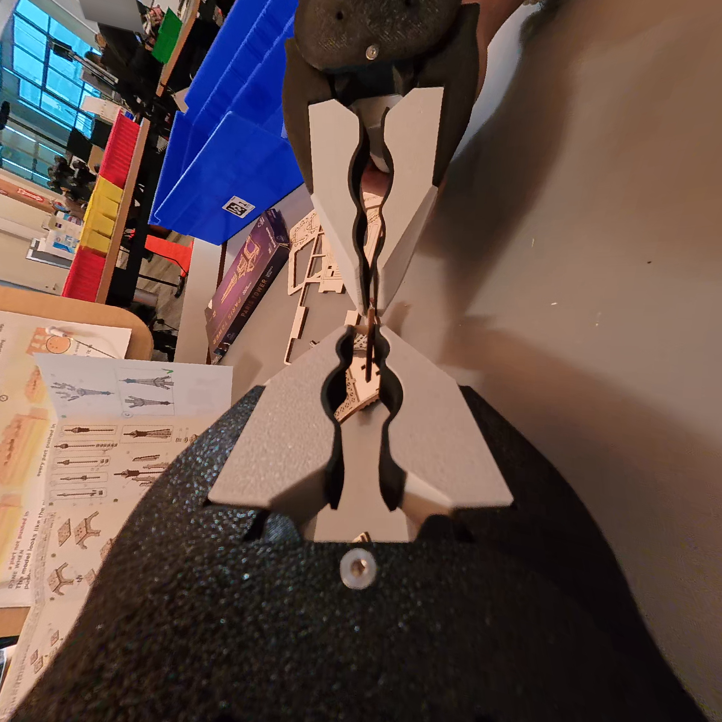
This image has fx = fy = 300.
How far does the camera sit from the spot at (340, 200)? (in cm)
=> The spot at (340, 200) sits about 14.5 cm away.
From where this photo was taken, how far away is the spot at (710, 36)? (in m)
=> Roughly 0.138 m from the viewpoint.
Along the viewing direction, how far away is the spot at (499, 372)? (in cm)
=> Approximately 17.0 cm.
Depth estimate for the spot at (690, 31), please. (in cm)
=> The depth is 14.3 cm.
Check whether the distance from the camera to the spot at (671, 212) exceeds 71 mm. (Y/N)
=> Y
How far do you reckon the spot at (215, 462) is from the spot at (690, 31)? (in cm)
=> It comes to 27.1 cm.
